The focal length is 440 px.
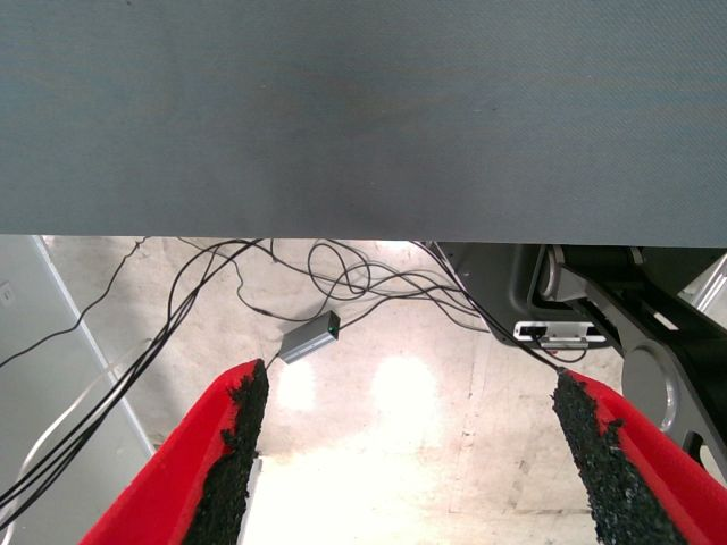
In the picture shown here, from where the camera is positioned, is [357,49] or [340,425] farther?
[340,425]

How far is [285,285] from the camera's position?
4.491 ft

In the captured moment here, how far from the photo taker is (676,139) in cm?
18.0

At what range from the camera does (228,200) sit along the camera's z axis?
0.20 meters

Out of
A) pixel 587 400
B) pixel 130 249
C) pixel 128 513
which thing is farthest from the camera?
pixel 130 249

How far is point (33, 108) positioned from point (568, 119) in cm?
21.8

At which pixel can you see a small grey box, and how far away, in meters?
(309, 338), 1.365 meters

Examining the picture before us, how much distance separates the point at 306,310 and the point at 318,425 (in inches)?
24.53

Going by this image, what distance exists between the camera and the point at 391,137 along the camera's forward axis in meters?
0.18

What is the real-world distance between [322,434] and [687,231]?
1.80m

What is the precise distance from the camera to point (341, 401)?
5.588 feet

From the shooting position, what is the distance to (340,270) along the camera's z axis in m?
1.33

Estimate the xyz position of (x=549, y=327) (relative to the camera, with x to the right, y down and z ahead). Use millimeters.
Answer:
(400, 114, 989)

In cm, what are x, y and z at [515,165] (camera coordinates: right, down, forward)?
(6.2, -4.8, 18.9)

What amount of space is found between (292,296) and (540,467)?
4.529 ft

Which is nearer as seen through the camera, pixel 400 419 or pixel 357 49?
pixel 357 49

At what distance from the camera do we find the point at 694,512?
61 mm

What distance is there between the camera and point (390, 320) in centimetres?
144.1
